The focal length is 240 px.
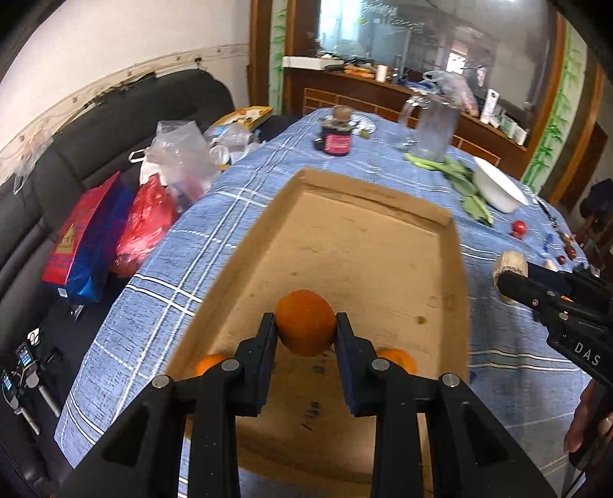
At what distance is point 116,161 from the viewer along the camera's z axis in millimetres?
621

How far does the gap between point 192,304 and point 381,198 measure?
24.2cm

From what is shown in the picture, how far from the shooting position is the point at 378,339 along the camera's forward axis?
0.185 meters

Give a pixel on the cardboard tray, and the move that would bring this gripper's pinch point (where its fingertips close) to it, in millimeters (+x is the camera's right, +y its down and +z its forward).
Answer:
(368, 245), offset (69, -48, 122)

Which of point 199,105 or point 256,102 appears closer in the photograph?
point 199,105

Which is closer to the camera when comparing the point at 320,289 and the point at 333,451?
the point at 333,451

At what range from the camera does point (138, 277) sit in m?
0.199

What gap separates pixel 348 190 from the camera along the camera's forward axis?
283 millimetres

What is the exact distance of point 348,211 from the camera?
28.8 cm

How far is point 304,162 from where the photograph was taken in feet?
1.147

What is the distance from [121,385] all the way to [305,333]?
0.551 feet

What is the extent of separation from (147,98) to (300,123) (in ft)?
2.492

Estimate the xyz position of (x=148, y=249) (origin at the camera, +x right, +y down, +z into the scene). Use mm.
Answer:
(-400, -22, 502)

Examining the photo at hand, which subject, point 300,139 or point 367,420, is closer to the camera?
point 367,420

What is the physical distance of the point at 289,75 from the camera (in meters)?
0.947

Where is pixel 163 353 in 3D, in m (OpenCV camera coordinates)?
(-0.117, 0.079, 0.157)

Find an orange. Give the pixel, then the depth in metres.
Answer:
(305,328), 0.104 metres

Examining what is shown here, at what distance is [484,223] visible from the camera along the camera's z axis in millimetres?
293

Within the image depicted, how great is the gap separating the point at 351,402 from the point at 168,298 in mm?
183
